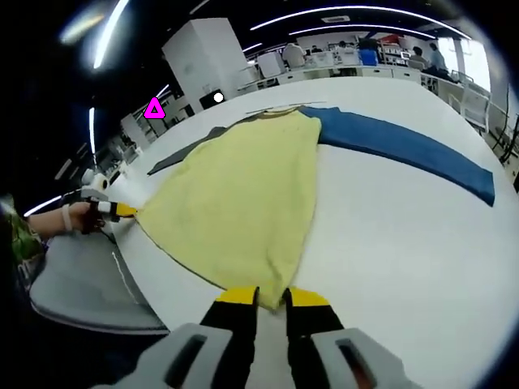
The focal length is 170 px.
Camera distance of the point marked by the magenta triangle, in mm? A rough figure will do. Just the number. 4071
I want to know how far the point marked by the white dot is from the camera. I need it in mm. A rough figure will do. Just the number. 2285
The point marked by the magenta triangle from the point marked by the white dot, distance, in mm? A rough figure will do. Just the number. 3875
